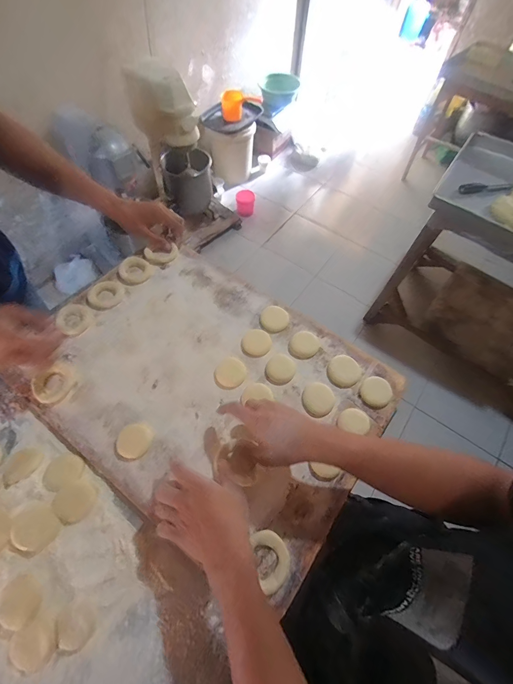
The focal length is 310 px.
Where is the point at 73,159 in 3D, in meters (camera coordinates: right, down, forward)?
(-0.739, -0.739, 1.258)

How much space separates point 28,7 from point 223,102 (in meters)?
1.001

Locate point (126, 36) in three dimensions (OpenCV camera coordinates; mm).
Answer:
(-548, -1283, 1306)

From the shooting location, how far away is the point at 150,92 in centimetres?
123.3

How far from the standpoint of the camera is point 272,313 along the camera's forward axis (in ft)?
1.949

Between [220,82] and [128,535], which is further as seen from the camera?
[220,82]

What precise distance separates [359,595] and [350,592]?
0.017 metres

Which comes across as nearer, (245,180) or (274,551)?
(274,551)

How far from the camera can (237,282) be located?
2.128 feet

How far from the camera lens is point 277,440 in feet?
1.267

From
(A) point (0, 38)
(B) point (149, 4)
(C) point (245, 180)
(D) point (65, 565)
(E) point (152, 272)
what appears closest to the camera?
(D) point (65, 565)

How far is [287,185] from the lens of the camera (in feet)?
8.285

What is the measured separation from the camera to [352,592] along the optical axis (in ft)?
1.325

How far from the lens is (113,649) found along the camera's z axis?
375mm

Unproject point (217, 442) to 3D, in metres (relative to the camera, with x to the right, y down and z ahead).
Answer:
(-0.060, 0.157, 0.485)

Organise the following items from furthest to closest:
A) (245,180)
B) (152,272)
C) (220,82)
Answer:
1. (245,180)
2. (220,82)
3. (152,272)

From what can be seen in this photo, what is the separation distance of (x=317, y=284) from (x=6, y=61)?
170.3 cm

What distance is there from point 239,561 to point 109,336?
0.430 meters

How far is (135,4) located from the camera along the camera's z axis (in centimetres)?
130.7

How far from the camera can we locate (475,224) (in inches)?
39.24

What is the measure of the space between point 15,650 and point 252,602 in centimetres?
30.7

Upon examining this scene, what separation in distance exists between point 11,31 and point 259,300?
162.9 cm

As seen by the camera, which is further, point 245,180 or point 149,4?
point 245,180
